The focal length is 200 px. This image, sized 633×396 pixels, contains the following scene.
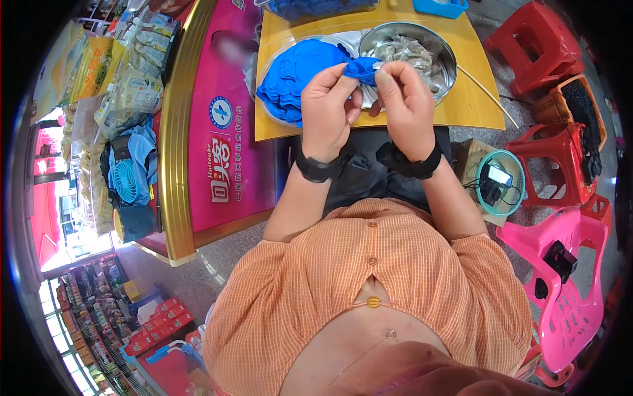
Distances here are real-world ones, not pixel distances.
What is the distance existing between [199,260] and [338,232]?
4.364 feet

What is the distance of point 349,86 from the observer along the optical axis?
0.689 feet

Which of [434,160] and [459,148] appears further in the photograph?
[459,148]

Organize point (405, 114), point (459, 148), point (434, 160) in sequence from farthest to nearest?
point (459, 148)
point (434, 160)
point (405, 114)

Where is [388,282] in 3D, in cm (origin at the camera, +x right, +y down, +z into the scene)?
(7.6, 8.9, 20.8)

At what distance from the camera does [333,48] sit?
1.141 ft

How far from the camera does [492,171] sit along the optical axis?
0.54 metres

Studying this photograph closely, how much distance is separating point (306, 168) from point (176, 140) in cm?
28.0

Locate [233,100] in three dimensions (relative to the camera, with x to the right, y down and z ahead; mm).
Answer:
(-261, -308, 510)

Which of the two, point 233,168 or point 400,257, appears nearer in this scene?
point 400,257

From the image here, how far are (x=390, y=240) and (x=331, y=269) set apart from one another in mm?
88

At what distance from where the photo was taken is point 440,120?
0.33 meters

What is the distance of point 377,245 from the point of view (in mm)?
253

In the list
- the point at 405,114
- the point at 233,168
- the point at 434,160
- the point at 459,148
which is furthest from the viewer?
the point at 459,148

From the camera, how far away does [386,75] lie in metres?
0.19

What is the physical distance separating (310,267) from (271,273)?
5.7 centimetres

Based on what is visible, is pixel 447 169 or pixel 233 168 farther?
pixel 233 168

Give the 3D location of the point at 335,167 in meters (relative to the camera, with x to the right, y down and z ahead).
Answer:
(0.020, -0.050, 0.276)

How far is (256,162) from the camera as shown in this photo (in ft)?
2.02

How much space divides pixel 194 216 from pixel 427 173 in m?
0.45

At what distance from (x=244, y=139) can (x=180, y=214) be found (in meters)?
0.30

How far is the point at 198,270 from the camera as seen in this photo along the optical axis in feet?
4.02

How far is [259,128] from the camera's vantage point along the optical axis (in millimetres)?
452
